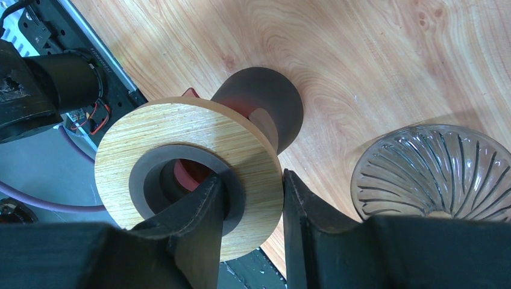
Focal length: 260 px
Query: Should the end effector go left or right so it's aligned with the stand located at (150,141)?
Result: Aligning the TCP with the stand located at (150,141) requires a shift to the left.
